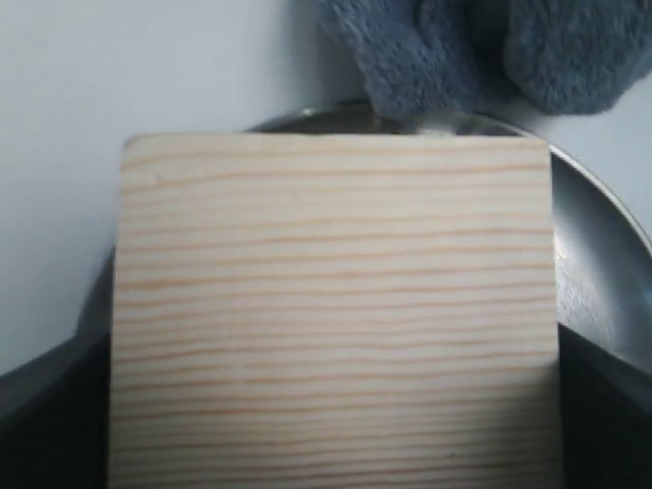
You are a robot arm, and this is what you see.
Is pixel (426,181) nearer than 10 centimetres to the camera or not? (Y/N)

Y

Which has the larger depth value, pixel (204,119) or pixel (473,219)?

pixel (204,119)

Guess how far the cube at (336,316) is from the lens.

approximately 8.0 centimetres

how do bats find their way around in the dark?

Most bats use echolocation, making calls and listening for the echoes.

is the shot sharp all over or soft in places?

It's a bit soft overall, with the edges of the frame looking blurry.

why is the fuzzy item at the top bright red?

It isn't red, it's a dull blue-grey.

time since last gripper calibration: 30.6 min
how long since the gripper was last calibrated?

30.6 min

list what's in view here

A wooden block, a round metal dish, a fuzzy cloth, dark gripper fingers and a white surface.

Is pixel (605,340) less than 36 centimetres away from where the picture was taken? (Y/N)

Y

